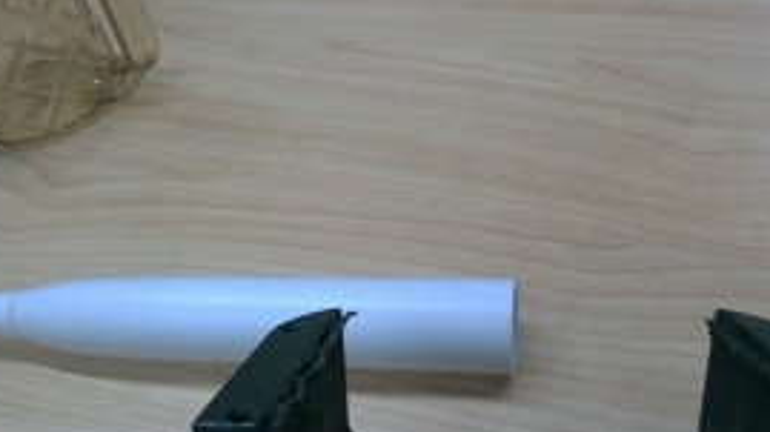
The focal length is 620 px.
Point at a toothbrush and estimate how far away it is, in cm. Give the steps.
Pixel: (221, 321)
Opposite edges: (191, 278), (191, 361)
Apparent size = 361 - 278 = 83 px
Real size ≈ 2.4 cm
Distance from the camera = focal length · real size / apparent size = 620 · 2.4 / 83 = 17.9 cm
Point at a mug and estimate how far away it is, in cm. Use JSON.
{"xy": [18, 47], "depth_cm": 23.3}
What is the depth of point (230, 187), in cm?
23.1
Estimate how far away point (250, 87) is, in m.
0.27
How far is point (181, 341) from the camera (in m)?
0.18
